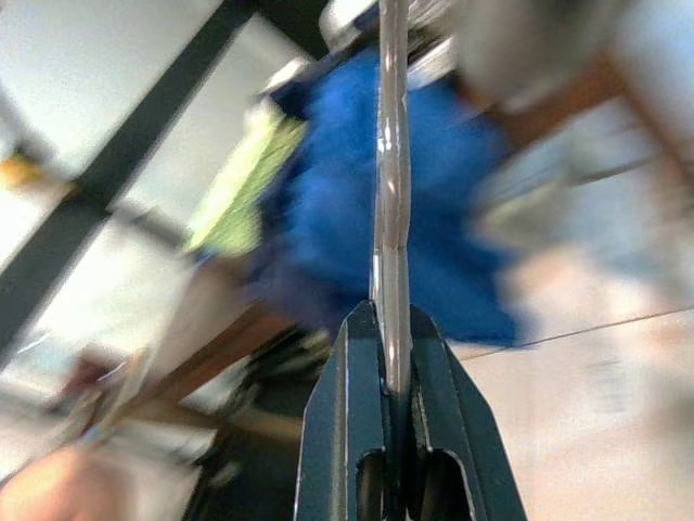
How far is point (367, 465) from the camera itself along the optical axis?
0.208ft

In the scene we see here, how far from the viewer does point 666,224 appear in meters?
0.815

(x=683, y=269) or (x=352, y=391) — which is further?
(x=683, y=269)

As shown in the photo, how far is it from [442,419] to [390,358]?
14mm

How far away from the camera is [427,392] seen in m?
0.074

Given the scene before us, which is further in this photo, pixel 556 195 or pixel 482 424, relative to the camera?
pixel 556 195

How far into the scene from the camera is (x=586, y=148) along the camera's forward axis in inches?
31.66

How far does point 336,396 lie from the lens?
0.242ft

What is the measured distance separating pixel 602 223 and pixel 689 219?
13.9cm

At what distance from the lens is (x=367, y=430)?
0.218ft

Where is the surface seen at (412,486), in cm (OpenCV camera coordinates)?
(1.0, 3.6, 6.8)

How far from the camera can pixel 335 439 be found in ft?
0.218

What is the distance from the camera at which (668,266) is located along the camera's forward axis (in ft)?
2.756

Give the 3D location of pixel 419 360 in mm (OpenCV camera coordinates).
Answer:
(13, 19, 80)

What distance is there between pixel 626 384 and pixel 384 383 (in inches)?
42.16

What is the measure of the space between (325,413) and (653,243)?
966mm

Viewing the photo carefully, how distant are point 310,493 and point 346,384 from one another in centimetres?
1.9

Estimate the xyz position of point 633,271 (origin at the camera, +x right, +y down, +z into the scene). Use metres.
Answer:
(0.563, 0.033, 0.858)

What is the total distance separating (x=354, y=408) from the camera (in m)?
0.070

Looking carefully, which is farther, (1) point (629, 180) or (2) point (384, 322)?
(1) point (629, 180)
